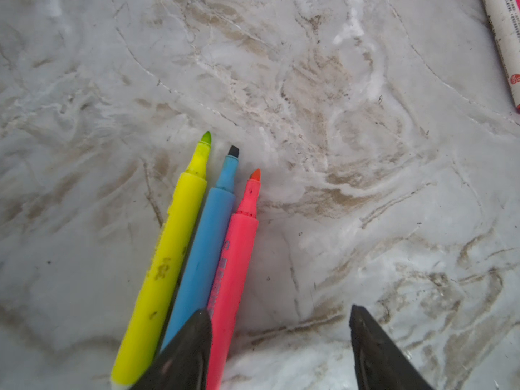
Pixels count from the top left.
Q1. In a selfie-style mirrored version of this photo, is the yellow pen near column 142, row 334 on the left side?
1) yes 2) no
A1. 2) no

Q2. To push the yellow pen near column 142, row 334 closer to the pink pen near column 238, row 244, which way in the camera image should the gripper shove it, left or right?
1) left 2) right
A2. 2) right

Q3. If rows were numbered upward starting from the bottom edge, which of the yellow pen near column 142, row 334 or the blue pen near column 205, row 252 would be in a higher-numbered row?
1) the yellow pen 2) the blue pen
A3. 2) the blue pen

